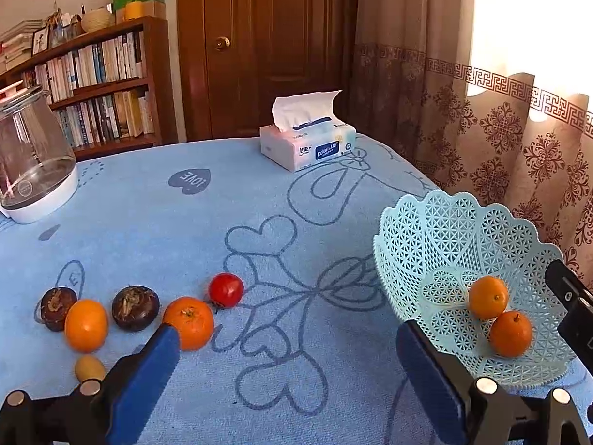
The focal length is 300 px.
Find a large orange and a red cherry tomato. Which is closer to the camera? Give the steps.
Large orange: at (190, 315), depth ≈ 19.5 cm
Red cherry tomato: at (224, 291), depth ≈ 22.6 cm
Comparison: 19.5 < 22.6
Closer to the camera: large orange
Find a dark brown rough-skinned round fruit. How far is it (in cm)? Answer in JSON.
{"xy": [136, 304], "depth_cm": 21.0}
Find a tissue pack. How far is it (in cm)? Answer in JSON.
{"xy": [305, 135], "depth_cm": 40.3}
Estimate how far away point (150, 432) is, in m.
0.151
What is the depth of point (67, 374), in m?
0.171
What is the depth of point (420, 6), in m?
0.683
